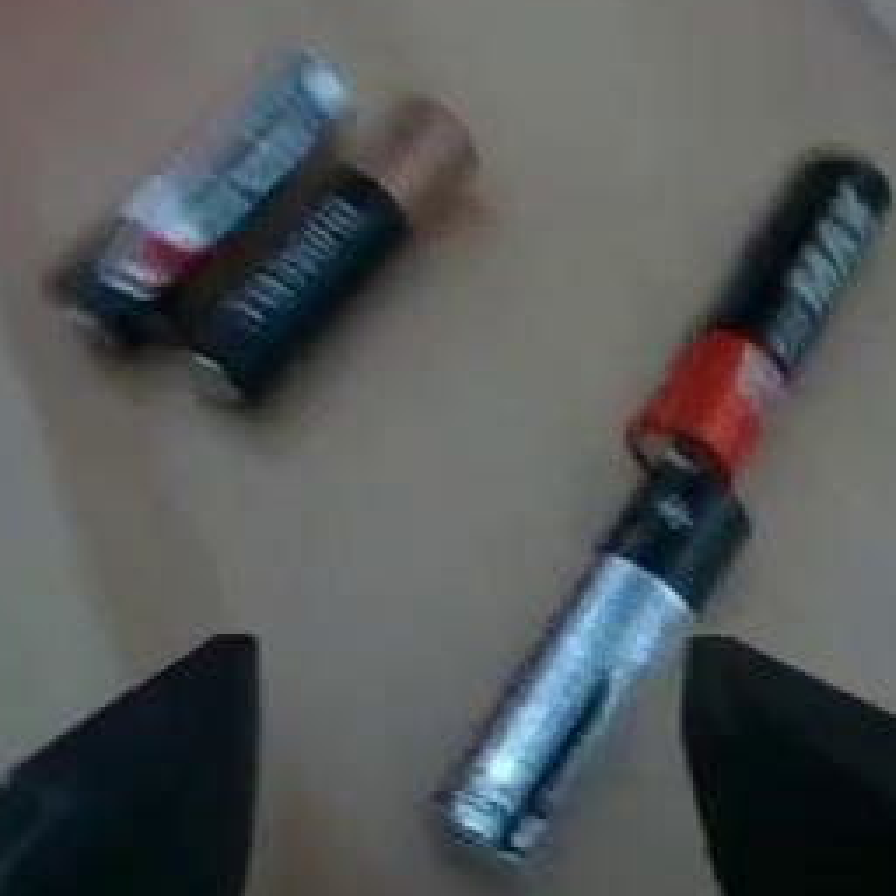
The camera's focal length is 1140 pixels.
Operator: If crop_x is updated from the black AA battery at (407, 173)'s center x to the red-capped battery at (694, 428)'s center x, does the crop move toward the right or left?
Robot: right
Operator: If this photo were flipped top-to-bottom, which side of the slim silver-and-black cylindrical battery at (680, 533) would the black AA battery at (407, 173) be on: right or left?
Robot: left
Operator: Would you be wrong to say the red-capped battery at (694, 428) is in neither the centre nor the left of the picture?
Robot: no
